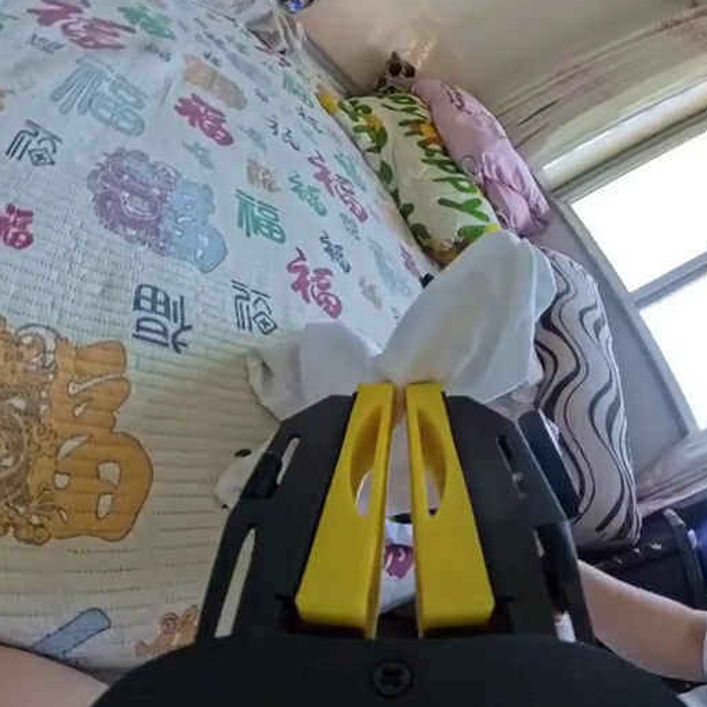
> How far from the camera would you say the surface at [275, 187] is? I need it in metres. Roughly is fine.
0.60 metres
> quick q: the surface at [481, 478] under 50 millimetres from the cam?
nope
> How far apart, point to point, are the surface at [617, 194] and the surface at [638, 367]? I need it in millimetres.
920 millimetres
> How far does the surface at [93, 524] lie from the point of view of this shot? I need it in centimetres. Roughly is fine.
21 centimetres
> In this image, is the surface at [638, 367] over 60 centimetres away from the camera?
yep
